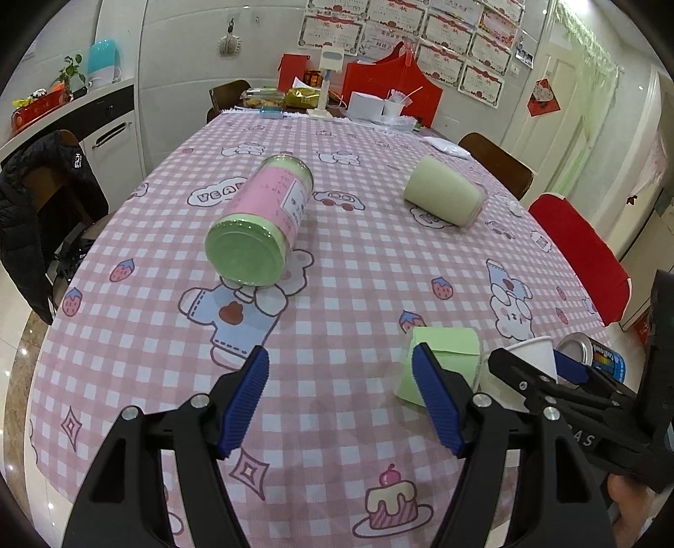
Weighing point (375, 255) against point (432, 314) for camera distance, the nearer is point (432, 314).
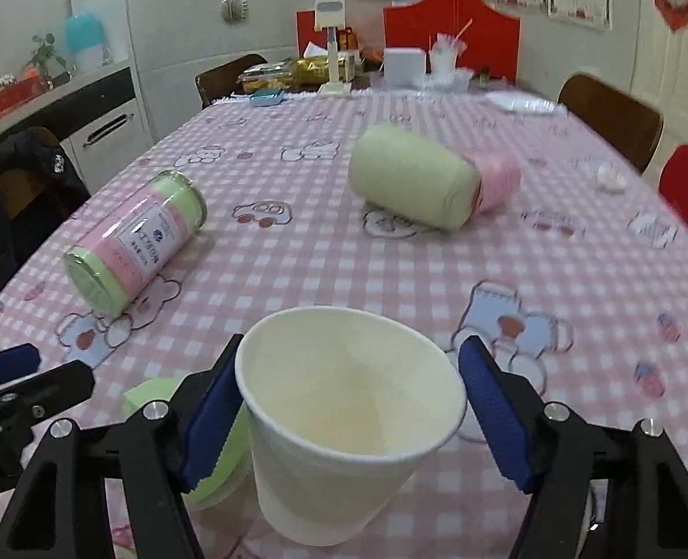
Weighing point (152, 185) against point (250, 475) for camera distance, the nearer is point (250, 475).
